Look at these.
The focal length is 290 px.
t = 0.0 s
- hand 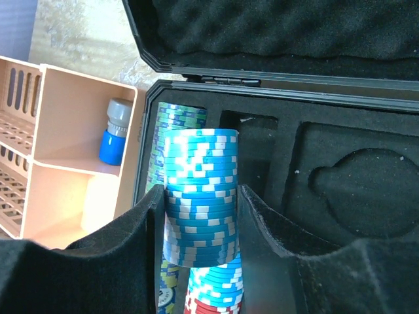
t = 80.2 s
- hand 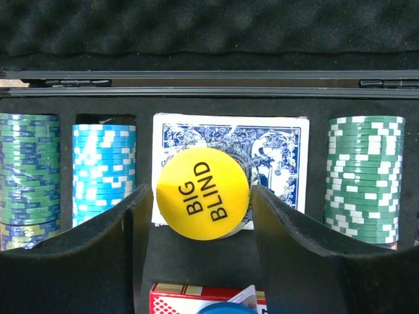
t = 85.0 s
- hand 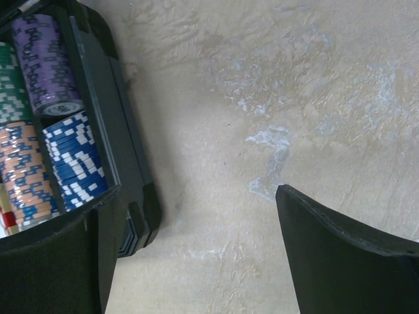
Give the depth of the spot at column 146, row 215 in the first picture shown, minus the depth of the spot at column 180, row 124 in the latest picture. -14.4cm
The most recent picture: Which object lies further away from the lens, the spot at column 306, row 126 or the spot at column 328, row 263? the spot at column 306, row 126
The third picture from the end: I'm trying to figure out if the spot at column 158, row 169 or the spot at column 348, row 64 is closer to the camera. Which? the spot at column 348, row 64
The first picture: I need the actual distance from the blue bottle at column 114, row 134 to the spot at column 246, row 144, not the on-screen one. ~14.1cm
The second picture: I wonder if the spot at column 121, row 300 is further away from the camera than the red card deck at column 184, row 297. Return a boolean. false
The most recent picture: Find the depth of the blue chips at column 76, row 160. ~20.2cm
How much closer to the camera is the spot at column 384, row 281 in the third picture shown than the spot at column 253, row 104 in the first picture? 11.9cm
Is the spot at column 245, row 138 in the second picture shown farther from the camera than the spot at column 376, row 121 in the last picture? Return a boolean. false
